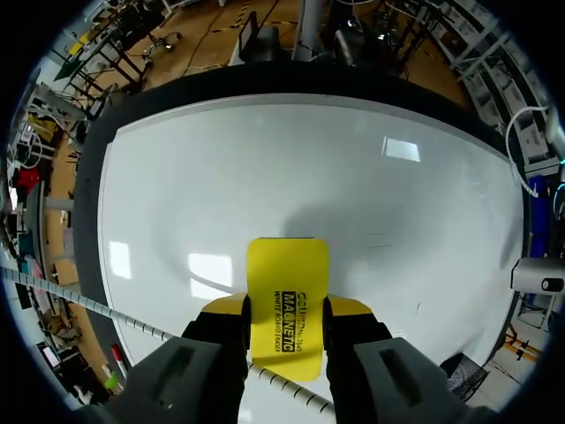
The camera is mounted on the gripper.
Estimate the camera's range to the board at (266, 176). Roughly is fine.
17 centimetres.

Looking at this photo, what's the depth of the eraser at (288, 297)? Roughly is fine.
10 centimetres.

How far from the spot at pixel (156, 108) is the board at (266, 176)? Roughly is fine.
20 centimetres.

What depth would a depth sensor at the camera report for the spot at pixel (156, 108)? Roughly is fine.
18 centimetres.

